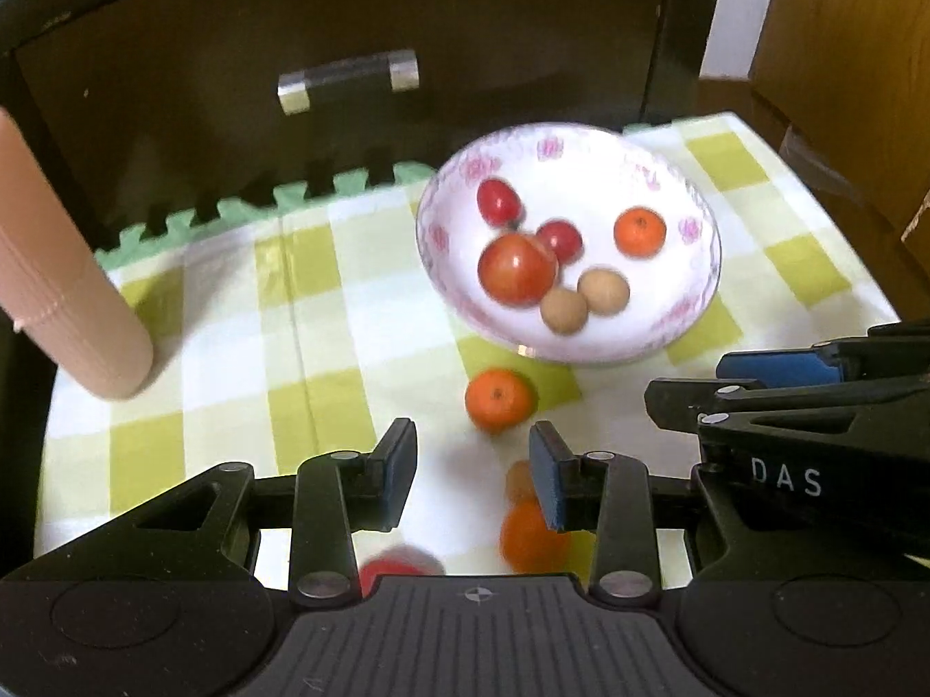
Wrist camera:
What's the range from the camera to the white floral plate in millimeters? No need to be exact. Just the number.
275
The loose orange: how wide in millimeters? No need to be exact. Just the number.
35
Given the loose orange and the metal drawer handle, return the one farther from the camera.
metal drawer handle
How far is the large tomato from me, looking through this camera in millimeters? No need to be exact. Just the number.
270
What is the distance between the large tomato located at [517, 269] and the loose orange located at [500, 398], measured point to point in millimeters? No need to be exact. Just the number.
69
